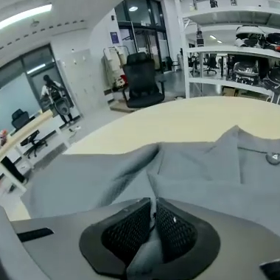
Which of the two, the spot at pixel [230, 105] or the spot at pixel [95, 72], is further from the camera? Depth comparison of the spot at pixel [230, 105] and the spot at pixel [95, 72]: the farther is the spot at pixel [95, 72].
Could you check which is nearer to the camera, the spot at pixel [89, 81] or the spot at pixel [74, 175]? Comparing the spot at pixel [89, 81] with the spot at pixel [74, 175], the nearer to the camera is the spot at pixel [74, 175].
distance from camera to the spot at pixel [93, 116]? Seen from the camera, the spot at pixel [93, 116] lies at a depth of 10.1 ft.
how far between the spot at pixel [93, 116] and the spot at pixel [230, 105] distance from the spot at pixel [93, 116] to the spot at pixel [230, 105] is roughly 10.8 ft
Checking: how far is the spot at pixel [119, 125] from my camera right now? Along the camera's viewing axis, the spot at pixel [119, 125] is 1.1 ft out.
